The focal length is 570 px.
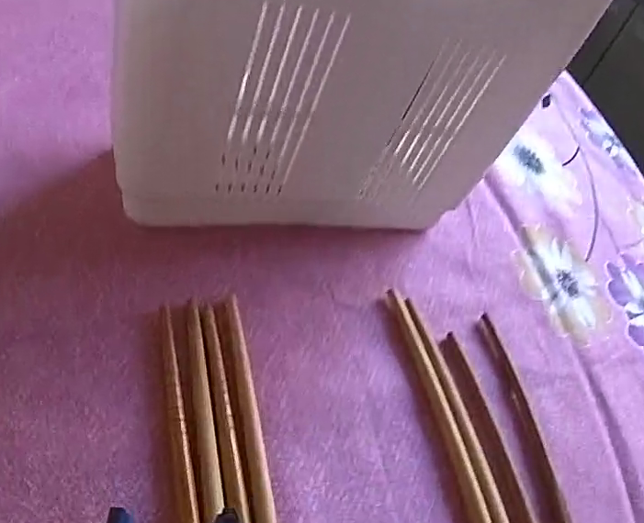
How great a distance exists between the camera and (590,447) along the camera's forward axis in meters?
0.212

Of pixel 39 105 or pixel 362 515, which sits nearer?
pixel 362 515

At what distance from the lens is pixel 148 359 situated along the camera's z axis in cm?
16.6

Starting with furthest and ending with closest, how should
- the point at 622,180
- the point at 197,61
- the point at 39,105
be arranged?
1. the point at 622,180
2. the point at 39,105
3. the point at 197,61

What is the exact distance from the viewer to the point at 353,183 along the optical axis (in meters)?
0.200

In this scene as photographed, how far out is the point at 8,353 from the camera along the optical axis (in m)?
0.151

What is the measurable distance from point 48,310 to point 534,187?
25.2 centimetres

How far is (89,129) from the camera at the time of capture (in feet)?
0.708

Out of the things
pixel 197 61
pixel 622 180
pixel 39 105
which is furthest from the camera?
pixel 622 180

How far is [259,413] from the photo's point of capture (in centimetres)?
16.9

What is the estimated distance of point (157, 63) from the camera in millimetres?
137

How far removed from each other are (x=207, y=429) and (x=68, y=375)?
4.5cm

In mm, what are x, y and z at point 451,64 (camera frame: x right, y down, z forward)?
(41, -59, 160)

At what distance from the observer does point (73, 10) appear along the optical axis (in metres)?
0.268

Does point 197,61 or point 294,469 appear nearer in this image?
point 197,61

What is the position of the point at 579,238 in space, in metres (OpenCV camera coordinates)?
(0.142, -0.019, 0.289)

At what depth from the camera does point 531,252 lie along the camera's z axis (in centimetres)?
26.3

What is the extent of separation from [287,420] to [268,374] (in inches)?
0.64

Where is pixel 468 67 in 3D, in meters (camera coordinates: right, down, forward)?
(0.047, -0.060, 0.162)

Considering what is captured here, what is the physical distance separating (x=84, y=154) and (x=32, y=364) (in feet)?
0.304

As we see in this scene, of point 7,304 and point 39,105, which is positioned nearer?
point 7,304

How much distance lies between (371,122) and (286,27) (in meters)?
0.048

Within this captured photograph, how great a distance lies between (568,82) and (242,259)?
13.90 inches
